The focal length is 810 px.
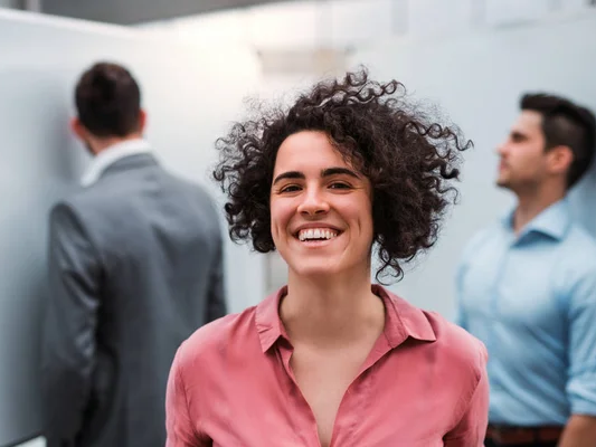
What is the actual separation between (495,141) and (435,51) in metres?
0.46

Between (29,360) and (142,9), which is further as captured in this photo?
(142,9)

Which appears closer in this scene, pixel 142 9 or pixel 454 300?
pixel 454 300

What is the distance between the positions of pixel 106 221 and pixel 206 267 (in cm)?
37

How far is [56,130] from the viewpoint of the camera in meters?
2.39

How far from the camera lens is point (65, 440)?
7.21ft

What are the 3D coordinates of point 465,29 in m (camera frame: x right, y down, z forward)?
(0.63, -0.73, 3.05)

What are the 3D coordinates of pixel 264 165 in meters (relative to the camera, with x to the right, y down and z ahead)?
(-0.06, -0.10, 1.45)

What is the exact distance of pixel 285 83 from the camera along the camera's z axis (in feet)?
14.4

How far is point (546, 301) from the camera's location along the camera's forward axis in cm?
235

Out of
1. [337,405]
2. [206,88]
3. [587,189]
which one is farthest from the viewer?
[206,88]

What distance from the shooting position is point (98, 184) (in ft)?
7.31

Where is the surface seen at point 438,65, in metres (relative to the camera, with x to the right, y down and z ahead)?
(0.55, -0.62, 3.16)

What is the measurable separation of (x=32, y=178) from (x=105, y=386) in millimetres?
619

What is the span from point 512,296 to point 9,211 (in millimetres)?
1469

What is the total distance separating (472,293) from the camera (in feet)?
8.42

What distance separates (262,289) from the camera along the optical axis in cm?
348

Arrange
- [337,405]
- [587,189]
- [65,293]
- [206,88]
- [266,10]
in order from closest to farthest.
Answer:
[337,405] < [65,293] < [587,189] < [206,88] < [266,10]

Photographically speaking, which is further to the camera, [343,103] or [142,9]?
[142,9]

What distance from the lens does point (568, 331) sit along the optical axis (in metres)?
2.35

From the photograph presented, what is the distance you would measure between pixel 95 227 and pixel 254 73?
1.54m

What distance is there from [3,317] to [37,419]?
1.13ft

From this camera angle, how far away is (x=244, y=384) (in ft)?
4.37
